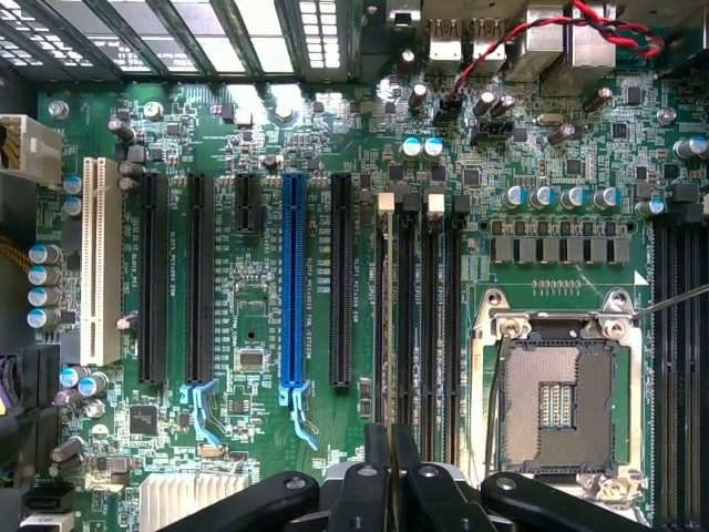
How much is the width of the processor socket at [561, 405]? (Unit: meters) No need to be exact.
0.05
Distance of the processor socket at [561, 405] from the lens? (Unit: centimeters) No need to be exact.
19
